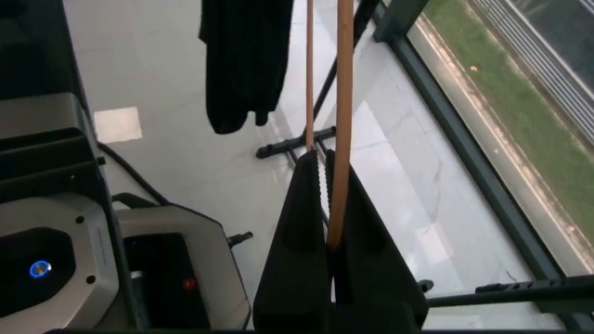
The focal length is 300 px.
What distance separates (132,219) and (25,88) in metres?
0.448

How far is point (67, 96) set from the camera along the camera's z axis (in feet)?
1.089

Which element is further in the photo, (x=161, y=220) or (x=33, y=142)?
(x=161, y=220)

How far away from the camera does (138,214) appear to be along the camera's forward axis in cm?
72.0

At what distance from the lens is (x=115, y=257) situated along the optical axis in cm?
29.6

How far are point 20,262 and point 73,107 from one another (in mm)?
164

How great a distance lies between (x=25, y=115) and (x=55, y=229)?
129 mm

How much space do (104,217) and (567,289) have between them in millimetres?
753

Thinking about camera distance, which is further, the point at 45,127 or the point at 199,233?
the point at 199,233

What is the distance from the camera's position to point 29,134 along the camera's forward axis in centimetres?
29.9

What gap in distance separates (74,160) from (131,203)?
1.639ft

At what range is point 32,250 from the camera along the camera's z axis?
281 millimetres

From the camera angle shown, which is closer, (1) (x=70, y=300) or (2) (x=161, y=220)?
(1) (x=70, y=300)

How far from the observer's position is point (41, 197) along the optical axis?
0.956 ft

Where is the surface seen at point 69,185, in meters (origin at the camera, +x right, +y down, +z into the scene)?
(-0.234, 0.020, 0.308)

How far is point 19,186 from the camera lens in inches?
11.56

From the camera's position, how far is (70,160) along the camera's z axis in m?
0.314

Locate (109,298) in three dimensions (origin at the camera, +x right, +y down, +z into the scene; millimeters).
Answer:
(-172, 123, 274)

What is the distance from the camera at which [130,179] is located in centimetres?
92.8

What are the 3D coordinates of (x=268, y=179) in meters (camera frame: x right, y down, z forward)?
(-0.108, 0.057, 1.228)
